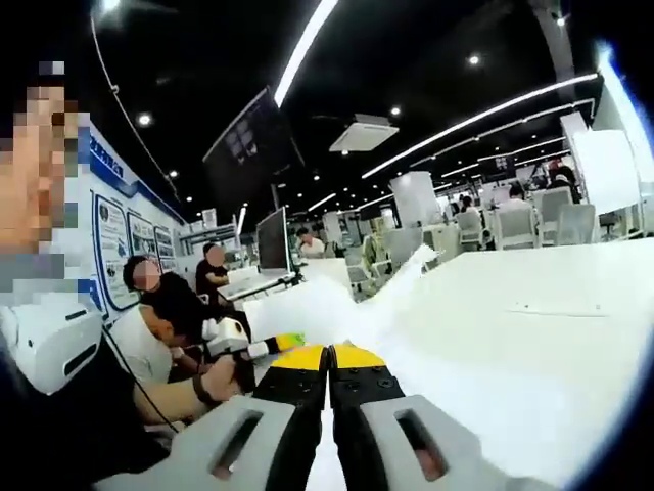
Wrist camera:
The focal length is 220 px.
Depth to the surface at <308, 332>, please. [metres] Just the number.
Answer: 0.4
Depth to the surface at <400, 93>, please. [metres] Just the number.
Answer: 2.4
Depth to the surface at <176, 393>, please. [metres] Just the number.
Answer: 0.3
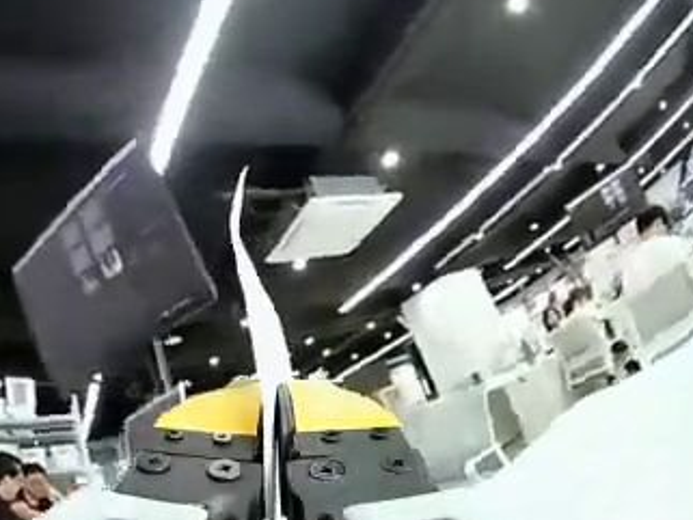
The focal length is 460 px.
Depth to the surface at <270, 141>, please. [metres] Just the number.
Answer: 3.1
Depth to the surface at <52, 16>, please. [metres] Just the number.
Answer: 1.7
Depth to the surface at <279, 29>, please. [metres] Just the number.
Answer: 2.3
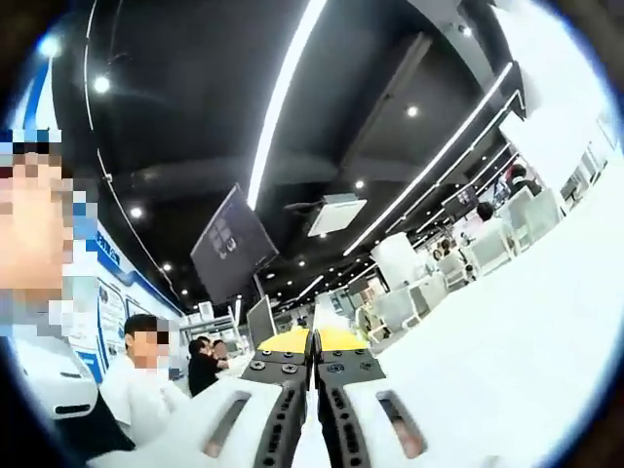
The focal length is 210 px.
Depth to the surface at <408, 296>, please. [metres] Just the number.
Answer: 2.3
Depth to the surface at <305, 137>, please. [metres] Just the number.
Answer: 2.4
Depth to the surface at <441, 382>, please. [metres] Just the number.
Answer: 0.3
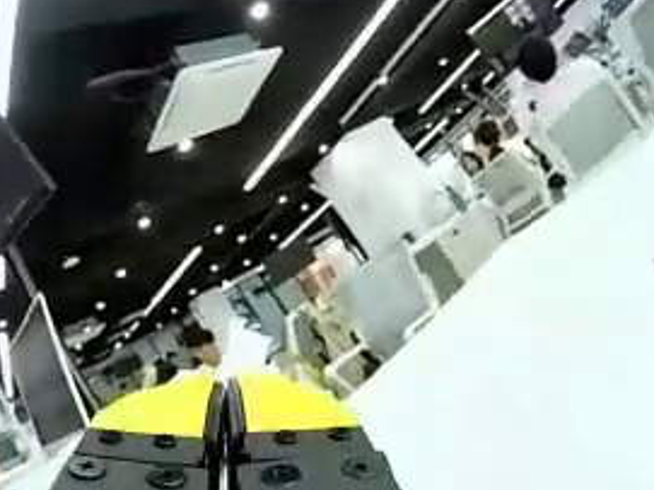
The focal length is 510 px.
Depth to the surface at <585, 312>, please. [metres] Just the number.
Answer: 0.5
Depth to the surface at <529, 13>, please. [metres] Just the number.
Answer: 2.7
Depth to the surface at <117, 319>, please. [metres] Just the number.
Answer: 4.9
